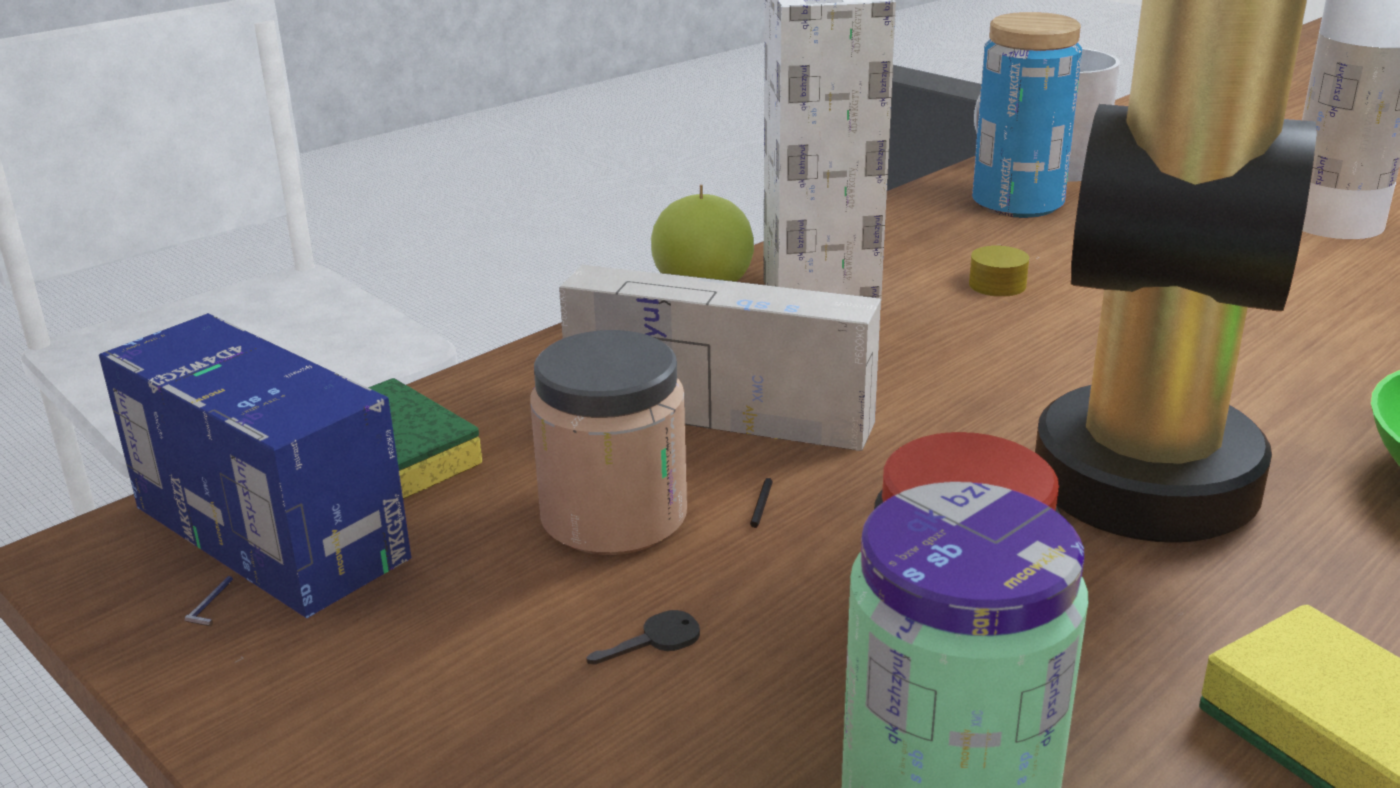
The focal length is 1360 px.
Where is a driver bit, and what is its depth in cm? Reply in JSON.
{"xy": [761, 503], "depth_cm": 73.8}
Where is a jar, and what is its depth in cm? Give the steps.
Location: (609, 441)
Endpoints: (604, 330), (612, 554)
Span in pixels = √((612 − 604)² + (554 − 330)²) = 224 px
True span ≈ 11.6 cm
Distance = focal length × true span / span in pixels = 1360 × 11.6 / 224 = 70.4 cm
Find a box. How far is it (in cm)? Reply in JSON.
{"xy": [260, 459], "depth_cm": 62.9}
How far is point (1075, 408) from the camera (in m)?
0.76
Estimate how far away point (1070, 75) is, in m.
1.07
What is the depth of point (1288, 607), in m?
0.66
